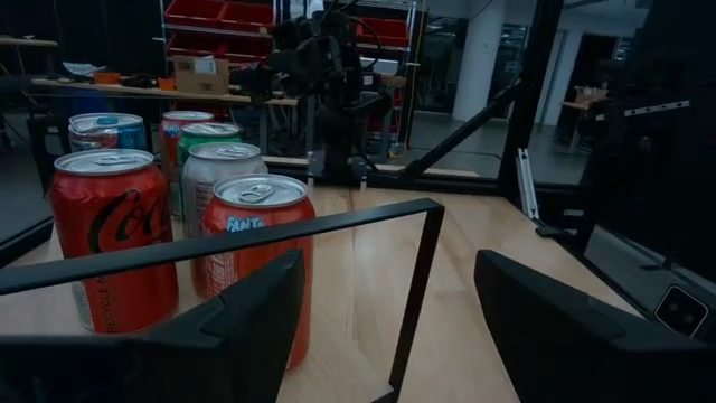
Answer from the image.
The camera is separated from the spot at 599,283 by 481mm.
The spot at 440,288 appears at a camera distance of 440mm.
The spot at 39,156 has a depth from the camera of 2653mm.
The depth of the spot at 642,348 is 53mm.
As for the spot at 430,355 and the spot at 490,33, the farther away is the spot at 490,33.
